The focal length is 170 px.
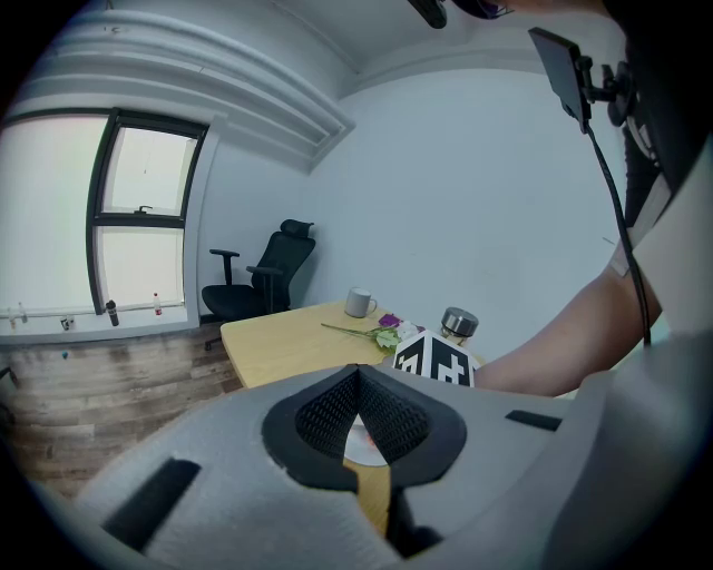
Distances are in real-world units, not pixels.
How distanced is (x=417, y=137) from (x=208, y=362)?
2196mm

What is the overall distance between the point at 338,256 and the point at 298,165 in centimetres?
108.6

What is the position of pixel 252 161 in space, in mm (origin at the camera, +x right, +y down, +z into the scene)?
(-916, -1054, 1149)

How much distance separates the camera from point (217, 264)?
4.068ft

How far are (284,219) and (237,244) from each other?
1.728 ft

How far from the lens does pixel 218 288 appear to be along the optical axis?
1.101 metres

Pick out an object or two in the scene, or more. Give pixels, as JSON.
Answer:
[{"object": "plate", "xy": [362, 444]}]

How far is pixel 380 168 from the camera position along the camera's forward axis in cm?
110.2

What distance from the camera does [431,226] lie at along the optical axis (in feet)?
3.064

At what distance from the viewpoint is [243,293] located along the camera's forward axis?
1.195 meters

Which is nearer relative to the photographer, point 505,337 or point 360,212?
point 505,337

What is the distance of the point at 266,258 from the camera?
1428mm

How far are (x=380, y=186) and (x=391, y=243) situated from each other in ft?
1.429

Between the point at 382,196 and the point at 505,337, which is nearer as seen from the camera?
the point at 505,337

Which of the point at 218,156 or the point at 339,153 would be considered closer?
the point at 218,156

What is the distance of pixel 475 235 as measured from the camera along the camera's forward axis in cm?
79.4

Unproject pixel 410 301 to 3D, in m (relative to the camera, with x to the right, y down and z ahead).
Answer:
(0.342, 0.122, 1.047)

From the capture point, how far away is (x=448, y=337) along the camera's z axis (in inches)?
10.73
